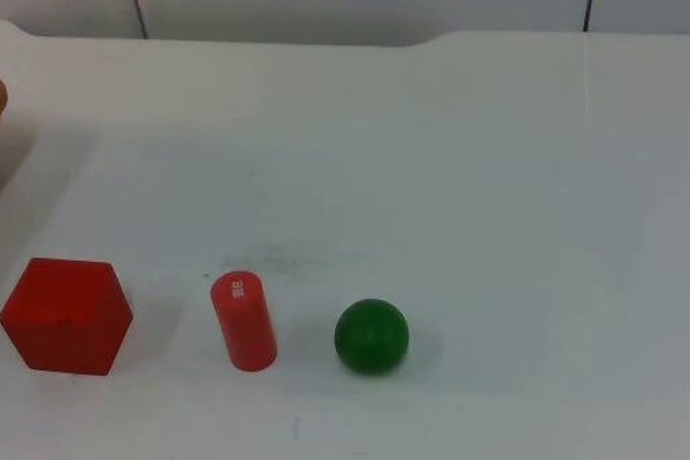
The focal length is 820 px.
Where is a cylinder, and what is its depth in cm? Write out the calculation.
Location: (244, 320)
Edge pixels: (219, 327), (270, 314)
Size in the image = √((270 - 219)² + (327 - 314)²) = 53 px
True size ≈ 2.9 cm
Distance from the camera = focal length · true size / size in the image = 820 · 2.9 / 53 = 44.9 cm
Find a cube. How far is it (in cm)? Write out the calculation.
Location: (68, 318)
Edge pixels: (2, 310), (130, 322)
Size in the image = √((130 - 2)² + (322 - 310)²) = 129 px
True size ≈ 7.3 cm
Distance from the camera = focal length · true size / size in the image = 820 · 7.3 / 129 = 46.4 cm
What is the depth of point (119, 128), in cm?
65.3
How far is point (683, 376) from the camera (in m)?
0.48
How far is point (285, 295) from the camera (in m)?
0.53
